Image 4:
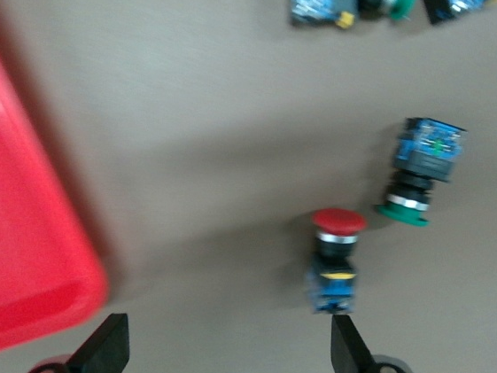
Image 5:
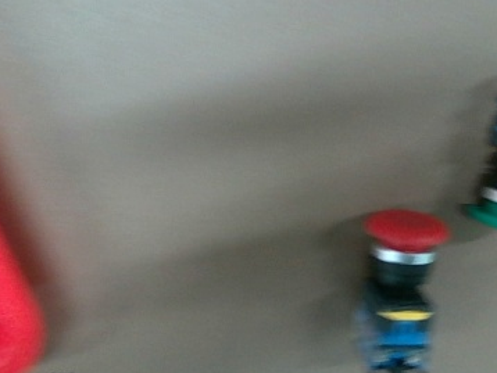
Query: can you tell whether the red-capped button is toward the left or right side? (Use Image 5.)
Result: Right
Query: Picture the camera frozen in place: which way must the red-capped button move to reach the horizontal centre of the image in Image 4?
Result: Left
